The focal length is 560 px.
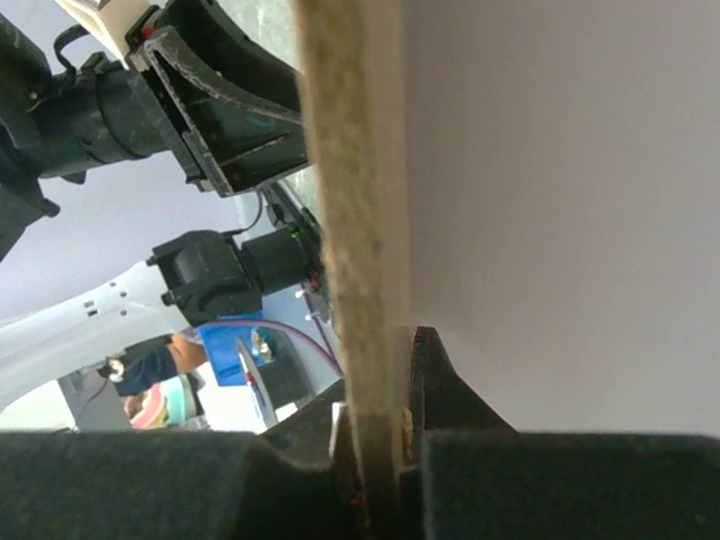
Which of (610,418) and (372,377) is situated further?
(610,418)

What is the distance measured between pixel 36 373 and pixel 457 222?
41.2cm

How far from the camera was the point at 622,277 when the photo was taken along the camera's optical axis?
228 millimetres

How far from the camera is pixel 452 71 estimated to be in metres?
0.286

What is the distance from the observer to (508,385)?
0.347 metres

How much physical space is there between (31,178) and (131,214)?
0.480m

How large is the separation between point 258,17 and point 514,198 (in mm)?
364

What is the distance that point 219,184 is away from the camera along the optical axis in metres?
0.355

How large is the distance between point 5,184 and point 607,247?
0.346 meters

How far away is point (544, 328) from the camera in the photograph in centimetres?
29.2

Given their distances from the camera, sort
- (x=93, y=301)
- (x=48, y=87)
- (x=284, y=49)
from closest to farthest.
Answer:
(x=48, y=87) < (x=284, y=49) < (x=93, y=301)

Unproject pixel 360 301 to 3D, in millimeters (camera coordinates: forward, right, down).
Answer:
(61, 0, 3)

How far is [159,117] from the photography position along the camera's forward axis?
33.5 cm

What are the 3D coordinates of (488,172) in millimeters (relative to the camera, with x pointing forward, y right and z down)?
(288, 68, -51)

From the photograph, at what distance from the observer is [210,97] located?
1.069 feet

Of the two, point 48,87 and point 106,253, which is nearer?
point 48,87

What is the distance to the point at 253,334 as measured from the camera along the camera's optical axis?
3.457ft

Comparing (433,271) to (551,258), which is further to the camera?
(433,271)

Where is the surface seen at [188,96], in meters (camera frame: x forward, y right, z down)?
(0.325, -0.094, -0.096)

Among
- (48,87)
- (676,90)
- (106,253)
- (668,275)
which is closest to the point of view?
(676,90)

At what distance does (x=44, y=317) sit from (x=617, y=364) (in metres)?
0.492

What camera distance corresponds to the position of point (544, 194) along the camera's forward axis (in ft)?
0.837

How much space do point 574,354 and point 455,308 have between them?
0.112 metres
